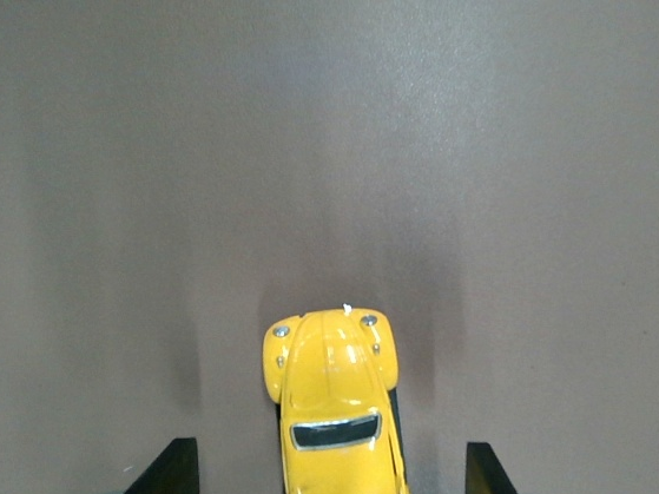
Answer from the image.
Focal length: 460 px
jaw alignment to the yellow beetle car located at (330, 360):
Left by 0.001 m, then up by 0.037 m
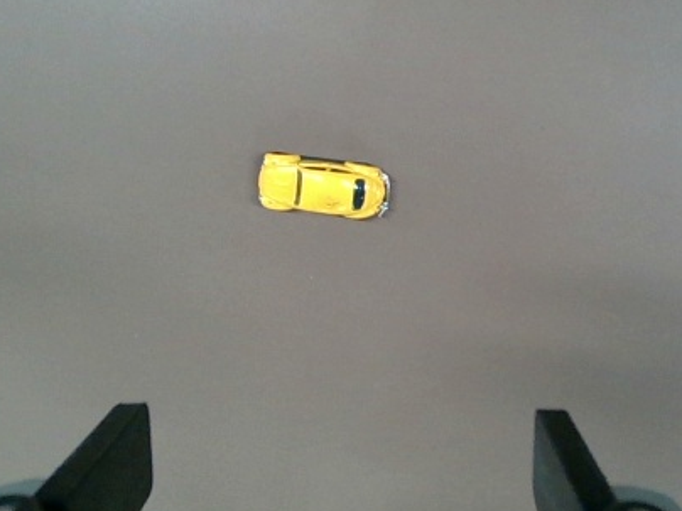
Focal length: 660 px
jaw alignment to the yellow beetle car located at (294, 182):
Left by 0.064 m, then up by 0.018 m
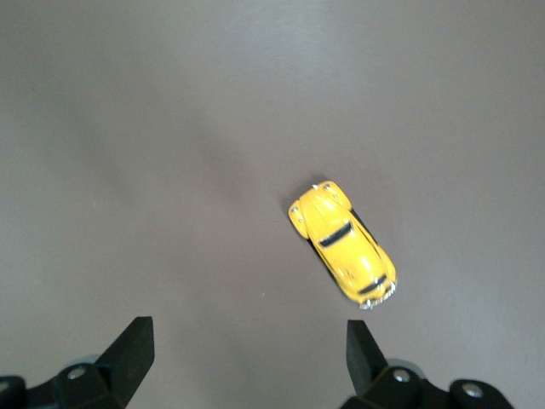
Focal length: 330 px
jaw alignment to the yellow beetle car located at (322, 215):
Right by 0.047 m, then up by 0.043 m
